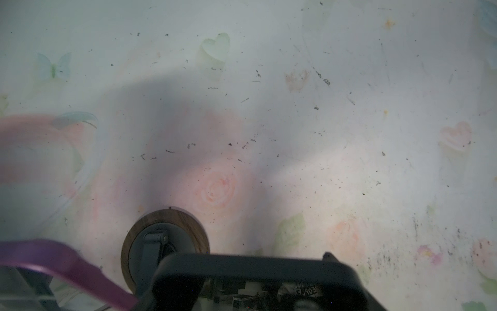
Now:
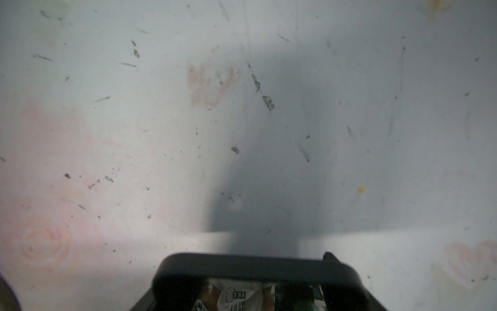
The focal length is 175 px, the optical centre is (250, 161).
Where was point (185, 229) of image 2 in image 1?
[299, 157]
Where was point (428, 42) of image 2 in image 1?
[391, 39]
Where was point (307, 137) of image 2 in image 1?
[350, 93]
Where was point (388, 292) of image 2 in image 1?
[421, 166]
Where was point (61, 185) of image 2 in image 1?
[227, 150]
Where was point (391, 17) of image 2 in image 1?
[371, 33]
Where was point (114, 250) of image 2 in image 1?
[261, 181]
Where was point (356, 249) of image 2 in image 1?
[394, 144]
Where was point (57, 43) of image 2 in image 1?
[220, 80]
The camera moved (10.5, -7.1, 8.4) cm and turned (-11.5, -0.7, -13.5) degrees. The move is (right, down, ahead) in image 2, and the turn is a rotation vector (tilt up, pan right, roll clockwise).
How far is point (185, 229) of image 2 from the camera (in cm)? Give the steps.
In image 1: (299, 157)
Lens distortion: small
Corrected for the turn = (299, 157) rotated by (11.5, 0.7, 13.5) degrees = (306, 134)
Shift in x = 306 - 185 = 121 px
Pixels from centre = 306 - 250 = 56 px
Depth = (focal length · move right - pixels from centre · move ahead) / shift = (175 · 10.5 - 56 · 8.4) / 121 = (1837.5 - 470.4) / 121 = 1367.1 / 121 = 11.3 cm
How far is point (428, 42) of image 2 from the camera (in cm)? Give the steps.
In image 1: (391, 39)
Lens distortion: small, but non-square pixels can throw off triangulation
Estimated depth ≈ 9.8 cm
